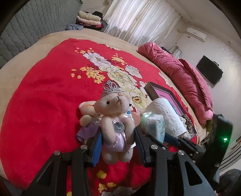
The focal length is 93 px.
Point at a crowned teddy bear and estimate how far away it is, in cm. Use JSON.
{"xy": [115, 125], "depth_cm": 11.8}
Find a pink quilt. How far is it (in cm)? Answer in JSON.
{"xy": [180, 71], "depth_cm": 82.6}
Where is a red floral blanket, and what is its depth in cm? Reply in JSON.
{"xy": [45, 105], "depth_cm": 14.5}
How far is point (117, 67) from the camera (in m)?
0.43
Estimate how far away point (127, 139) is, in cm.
11.0
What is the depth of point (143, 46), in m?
1.05
